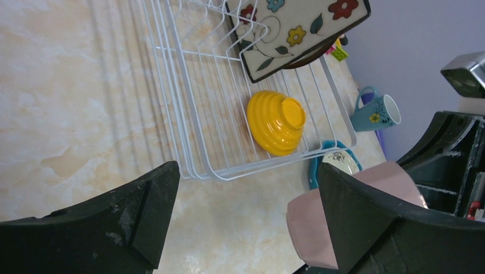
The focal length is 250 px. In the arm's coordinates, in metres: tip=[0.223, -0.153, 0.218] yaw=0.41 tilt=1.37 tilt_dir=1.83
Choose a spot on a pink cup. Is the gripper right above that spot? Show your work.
Pink cup: at (309, 222)
Where the gripper would land: (146, 212)
Gap right in the image ≈ 0.095 m
Gap up in the image ≈ -0.020 m
Image right, in the arm's axes = (cos(yaw), sin(yaw)) = (cos(0.41), sin(0.41)) = (0.917, 0.399)
Image up, in the arm's axes = (-sin(yaw), cos(yaw)) = (-0.399, 0.917)
Move = gap right · image right + gap up · image up = 0.095 · (0.917, 0.399) + (-0.020) · (-0.399, 0.917) = (0.095, 0.020) m
Goal = tip + move = (0.223, -0.153) + (0.095, 0.020) = (0.318, -0.133) m
Distance to move = √(0.095² + 0.020²) = 0.097 m
Lined up (within 0.02 m)? 0.097 ≥ 0.02, so no
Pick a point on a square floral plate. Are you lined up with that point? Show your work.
Square floral plate: at (291, 29)
Where the gripper would land: (146, 212)
Gap right in the image ≈ 0.145 m
Gap up in the image ≈ 0.291 m
Image right, in the arm's axes = (cos(yaw), sin(yaw)) = (cos(0.41), sin(0.41)) = (0.917, 0.399)
Image up, in the arm's axes = (-sin(yaw), cos(yaw)) = (-0.399, 0.917)
Move = gap right · image right + gap up · image up = 0.145 · (0.917, 0.399) + 0.291 · (-0.399, 0.917) = (0.017, 0.325) m
Goal = tip + move = (0.223, -0.153) + (0.017, 0.325) = (0.240, 0.172) m
Distance to move = √(0.017² + 0.325²) = 0.325 m
Lined up (within 0.02 m)? 0.325 ≥ 0.02, so no
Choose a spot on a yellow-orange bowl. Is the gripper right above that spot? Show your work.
Yellow-orange bowl: at (277, 121)
Where the gripper would land: (146, 212)
Gap right in the image ≈ 0.163 m
Gap up in the image ≈ 0.152 m
Image right, in the arm's axes = (cos(yaw), sin(yaw)) = (cos(0.41), sin(0.41)) = (0.917, 0.399)
Image up, in the arm's axes = (-sin(yaw), cos(yaw)) = (-0.399, 0.917)
Move = gap right · image right + gap up · image up = 0.163 · (0.917, 0.399) + 0.152 · (-0.399, 0.917) = (0.089, 0.204) m
Goal = tip + move = (0.223, -0.153) + (0.089, 0.204) = (0.312, 0.051) m
Distance to move = √(0.089² + 0.204²) = 0.223 m
Lined up (within 0.02 m)? 0.223 ≥ 0.02, so no
